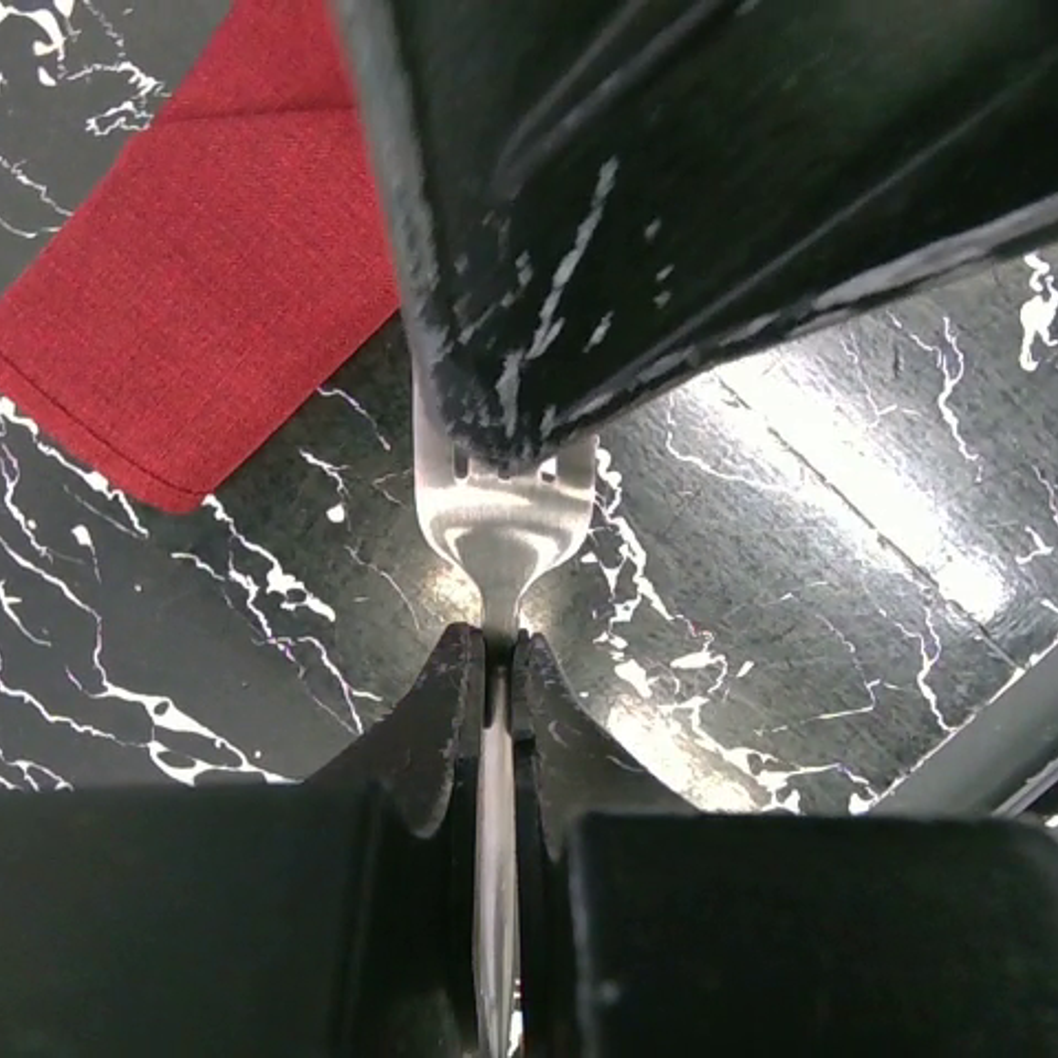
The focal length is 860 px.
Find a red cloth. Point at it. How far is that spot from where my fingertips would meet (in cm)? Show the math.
Where the fingertips would meet: pixel (507, 649), depth ≈ 14.9 cm
Red cloth: pixel (219, 274), depth ≈ 24.1 cm
Ahead = object depth - fingertip depth = 24.1 - 14.9 = 9.2 cm
Right of the fingertips ≈ -8.2 cm
Down from the fingertips ≈ -9.3 cm
Total distance = sqrt(ahead^2 + right^2 + down^2) = sqrt(9.2^2 + (-8.2)^2 + (-9.3)^2) = 15.4 cm
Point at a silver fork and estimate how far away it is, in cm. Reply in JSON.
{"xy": [503, 527], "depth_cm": 13.2}
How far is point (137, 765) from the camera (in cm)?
30.7
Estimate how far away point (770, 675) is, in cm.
27.8
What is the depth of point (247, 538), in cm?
28.6
